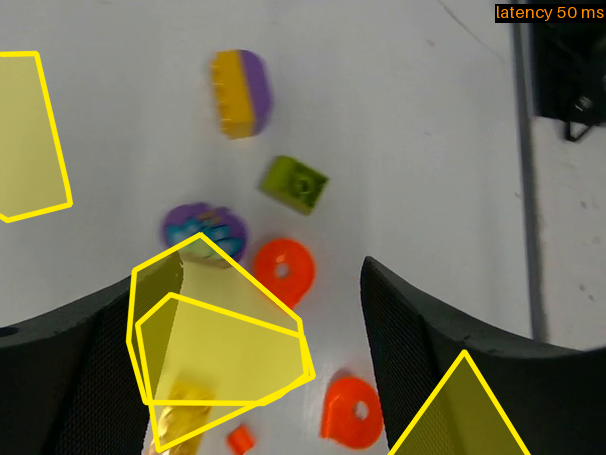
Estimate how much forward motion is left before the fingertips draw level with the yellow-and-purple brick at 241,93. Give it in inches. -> 7.5
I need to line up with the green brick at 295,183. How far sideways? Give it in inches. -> right: 0.5
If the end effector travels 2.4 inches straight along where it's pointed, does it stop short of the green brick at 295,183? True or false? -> True.
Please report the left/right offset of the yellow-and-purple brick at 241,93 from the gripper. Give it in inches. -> left: 1.2
